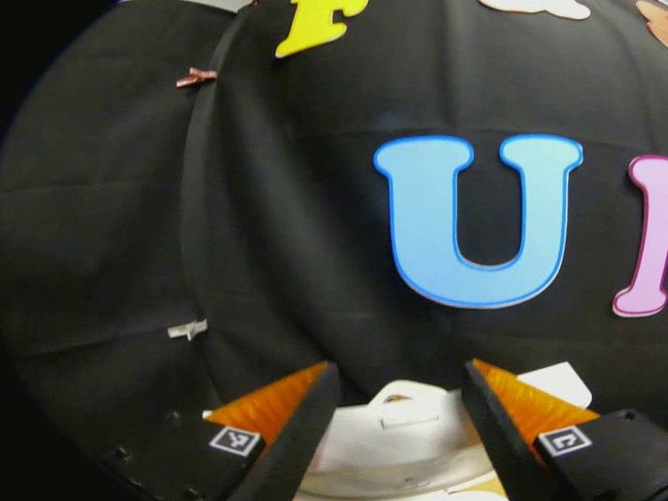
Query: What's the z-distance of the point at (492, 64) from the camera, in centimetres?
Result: 30.9
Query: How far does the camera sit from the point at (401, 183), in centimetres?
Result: 42.4
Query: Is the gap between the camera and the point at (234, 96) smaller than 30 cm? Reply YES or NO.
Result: NO
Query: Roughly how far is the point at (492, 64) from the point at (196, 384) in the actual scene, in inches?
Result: 41.7
